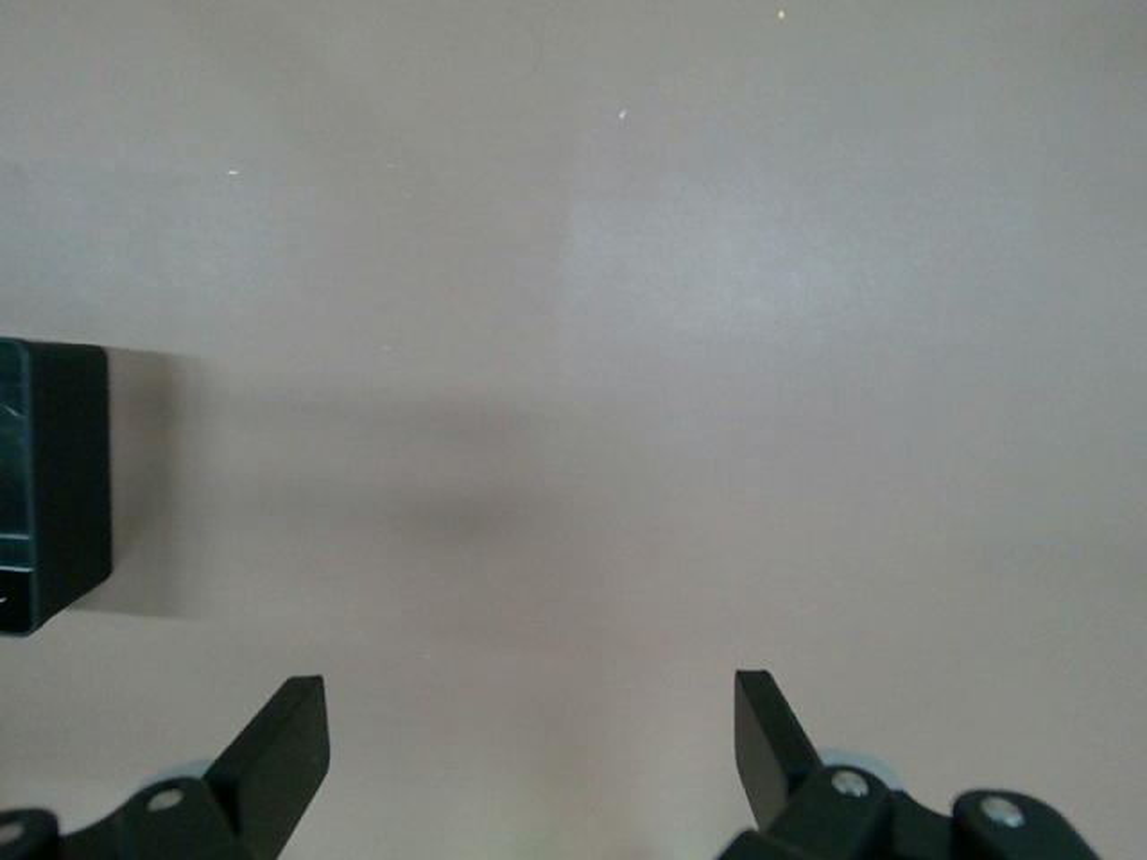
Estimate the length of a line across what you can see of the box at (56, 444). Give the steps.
Physical size ~ 22.3 cm
Edge pixels: (56, 344), (56, 613)
Apparent size = 613 - 344 = 269 px
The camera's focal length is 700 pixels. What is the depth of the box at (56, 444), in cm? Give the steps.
Distance = focal length * physical size / apparent size = 700 * 22.3 / 269 = 58.0 cm
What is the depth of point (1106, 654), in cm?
62.9
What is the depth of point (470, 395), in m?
0.617
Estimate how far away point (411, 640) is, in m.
0.654
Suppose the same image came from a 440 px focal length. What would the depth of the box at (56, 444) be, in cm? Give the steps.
Distance = focal length * physical size / apparent size = 440 * 22.3 / 269 = 36.5 cm
